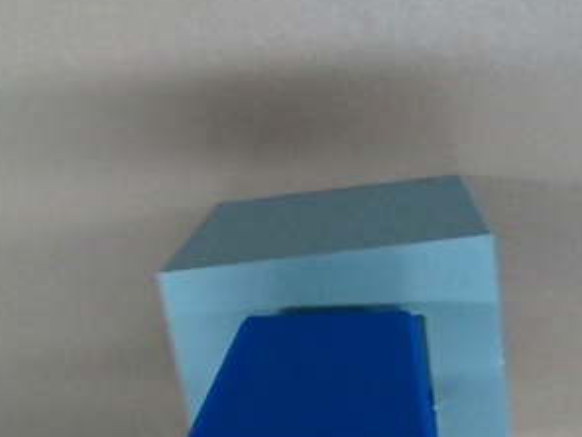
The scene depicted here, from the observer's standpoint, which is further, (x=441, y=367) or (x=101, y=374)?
(x=101, y=374)

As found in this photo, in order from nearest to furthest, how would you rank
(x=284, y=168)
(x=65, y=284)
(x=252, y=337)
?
(x=252, y=337) → (x=284, y=168) → (x=65, y=284)

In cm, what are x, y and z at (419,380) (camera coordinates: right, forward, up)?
(2.7, 15.9, -3.5)

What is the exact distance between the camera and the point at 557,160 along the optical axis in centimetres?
26.5

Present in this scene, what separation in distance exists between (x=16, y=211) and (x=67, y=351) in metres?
0.057

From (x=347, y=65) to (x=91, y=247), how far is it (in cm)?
11.6

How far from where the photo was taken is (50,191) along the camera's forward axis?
11.33 inches

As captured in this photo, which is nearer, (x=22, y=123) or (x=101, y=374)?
(x=22, y=123)

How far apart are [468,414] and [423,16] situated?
134mm

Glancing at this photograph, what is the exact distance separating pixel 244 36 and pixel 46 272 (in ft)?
0.383

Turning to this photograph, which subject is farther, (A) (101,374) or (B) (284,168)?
(A) (101,374)

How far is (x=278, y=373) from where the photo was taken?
0.168 meters

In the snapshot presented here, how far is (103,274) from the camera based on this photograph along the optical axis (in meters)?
0.294

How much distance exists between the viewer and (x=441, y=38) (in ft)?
0.848

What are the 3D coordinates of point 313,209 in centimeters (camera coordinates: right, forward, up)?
(0.8, 25.0, 0.3)

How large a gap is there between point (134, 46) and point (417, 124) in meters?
0.102

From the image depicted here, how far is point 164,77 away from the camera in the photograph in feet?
0.894

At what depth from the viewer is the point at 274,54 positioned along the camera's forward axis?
266 millimetres

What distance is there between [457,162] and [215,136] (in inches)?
3.42

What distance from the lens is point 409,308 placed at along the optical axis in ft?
0.660

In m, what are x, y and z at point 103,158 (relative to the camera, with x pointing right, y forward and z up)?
(-0.067, 0.282, 0.021)

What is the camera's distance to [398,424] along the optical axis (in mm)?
142

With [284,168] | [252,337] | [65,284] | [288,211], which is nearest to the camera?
[252,337]
